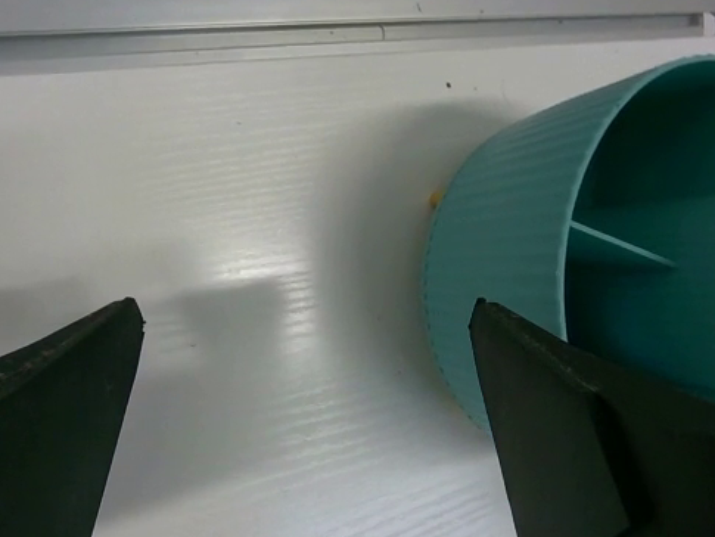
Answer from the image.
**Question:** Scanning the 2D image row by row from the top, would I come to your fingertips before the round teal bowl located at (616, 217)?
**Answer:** No.

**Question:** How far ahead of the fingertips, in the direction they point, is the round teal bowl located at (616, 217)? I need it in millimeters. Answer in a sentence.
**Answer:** In the gripper's forward direction, the gap from the tips to the round teal bowl located at (616, 217) measures 54 mm.

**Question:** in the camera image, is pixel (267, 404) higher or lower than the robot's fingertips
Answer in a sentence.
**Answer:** Pixel (267, 404) is lower in the camera image.

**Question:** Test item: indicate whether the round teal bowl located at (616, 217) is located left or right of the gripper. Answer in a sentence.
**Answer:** For alignment with the round teal bowl located at (616, 217), the direction of travel is right.

